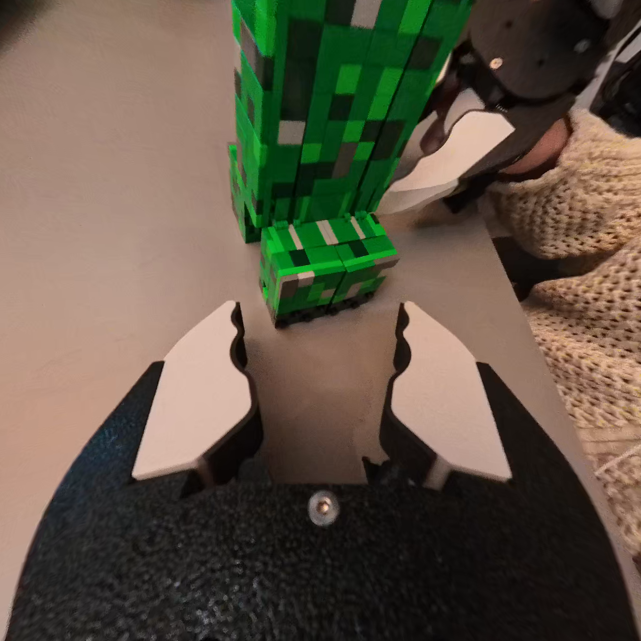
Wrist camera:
If you stretched a string from point (549, 402) straight to point (341, 442), how long would it be? No need to be exact.
Approximately 0.15 metres.
If you stretched a string from point (109, 139) straight to point (436, 184), how long would it be? No need to be exact.
Approximately 0.23 metres.
If you stretched a string from point (168, 202) straight to point (114, 454), how long would it be? No need to be exact.
Approximately 0.18 metres.
